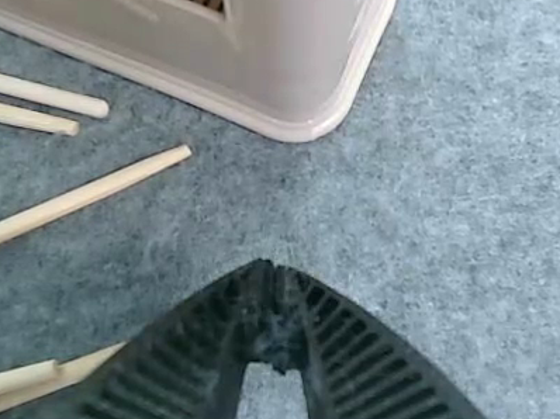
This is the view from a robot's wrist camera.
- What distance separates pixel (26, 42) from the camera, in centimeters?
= 19.4
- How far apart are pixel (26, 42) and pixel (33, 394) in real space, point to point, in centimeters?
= 10.2
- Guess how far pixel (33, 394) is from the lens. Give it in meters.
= 0.166
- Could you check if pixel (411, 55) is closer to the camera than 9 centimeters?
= no
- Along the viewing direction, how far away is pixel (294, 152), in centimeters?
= 18.5
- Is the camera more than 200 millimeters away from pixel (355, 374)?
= no
